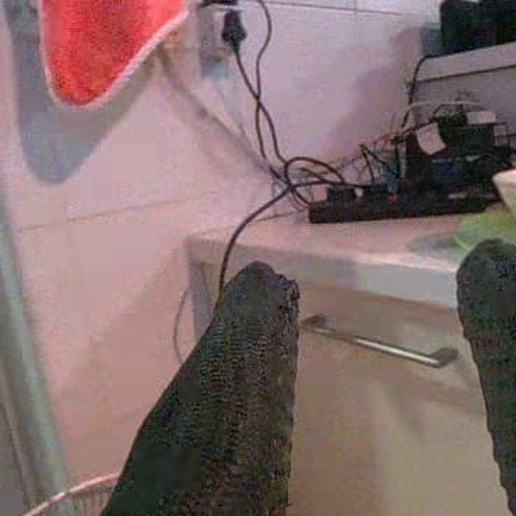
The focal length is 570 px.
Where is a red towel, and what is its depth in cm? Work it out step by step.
Position in the image: (113, 2)
Endpoints: (41, 9), (185, 4)
Size in pixels = sqrt((185 - 41)^2 + (9 - 4)^2) = 144 px
True size: about 15.0 cm
Depth = focal length * true size / size in pixels = 570 * 15.0 / 144 = 59.4 cm
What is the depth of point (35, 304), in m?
0.681
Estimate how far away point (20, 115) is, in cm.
65.5
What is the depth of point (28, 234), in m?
0.670
